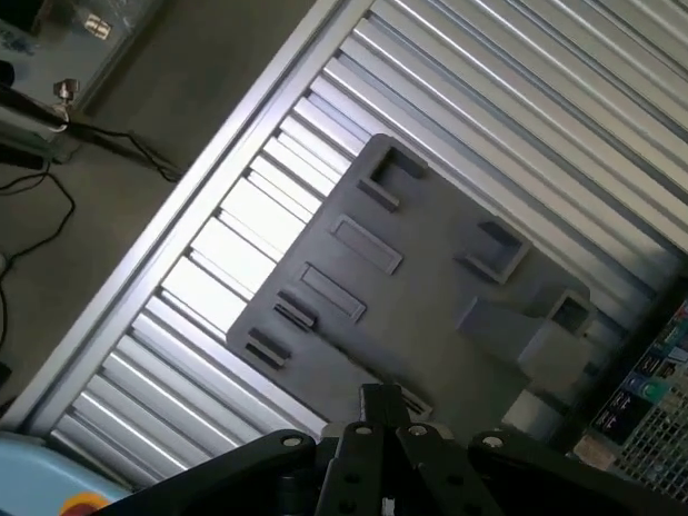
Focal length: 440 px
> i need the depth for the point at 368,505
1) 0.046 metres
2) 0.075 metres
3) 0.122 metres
2
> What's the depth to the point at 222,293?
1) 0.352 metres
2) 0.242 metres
1
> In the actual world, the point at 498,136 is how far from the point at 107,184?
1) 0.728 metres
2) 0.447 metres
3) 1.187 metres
3
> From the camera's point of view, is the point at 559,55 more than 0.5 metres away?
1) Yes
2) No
2
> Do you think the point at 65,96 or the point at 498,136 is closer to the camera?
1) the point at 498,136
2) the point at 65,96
1
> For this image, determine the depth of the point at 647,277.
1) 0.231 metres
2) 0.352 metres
2
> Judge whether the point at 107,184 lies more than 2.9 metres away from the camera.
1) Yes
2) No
2
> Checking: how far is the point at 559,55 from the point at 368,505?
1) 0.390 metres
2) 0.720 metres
1
